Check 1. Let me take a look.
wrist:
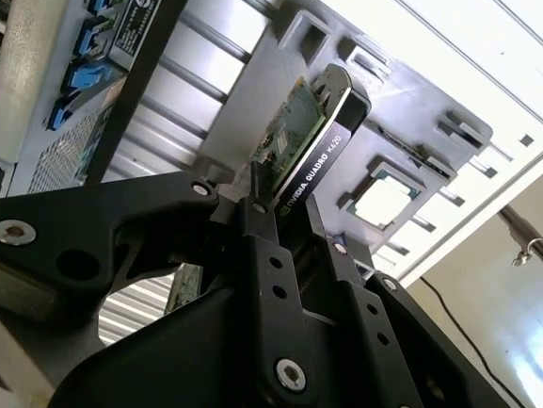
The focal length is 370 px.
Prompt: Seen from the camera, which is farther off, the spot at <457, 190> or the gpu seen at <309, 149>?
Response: The spot at <457, 190>.

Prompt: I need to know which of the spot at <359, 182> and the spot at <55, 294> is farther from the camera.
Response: The spot at <359, 182>.

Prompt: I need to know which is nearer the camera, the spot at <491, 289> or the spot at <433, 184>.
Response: The spot at <433, 184>.

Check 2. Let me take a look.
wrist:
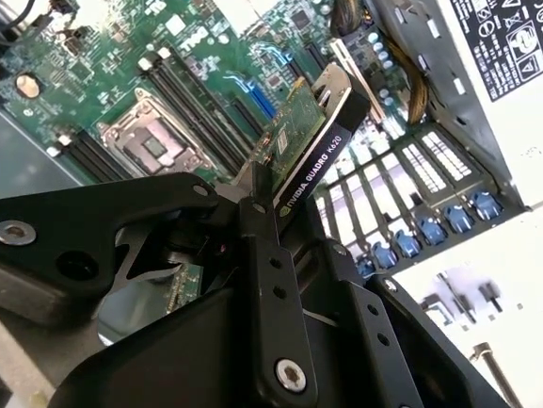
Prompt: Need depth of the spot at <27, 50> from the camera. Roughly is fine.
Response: 32 cm.

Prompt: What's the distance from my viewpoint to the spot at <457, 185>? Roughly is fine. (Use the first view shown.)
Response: 37 cm.

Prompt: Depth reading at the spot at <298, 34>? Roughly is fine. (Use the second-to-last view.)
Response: 27 cm.

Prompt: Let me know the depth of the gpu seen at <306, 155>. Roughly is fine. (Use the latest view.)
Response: 13 cm.

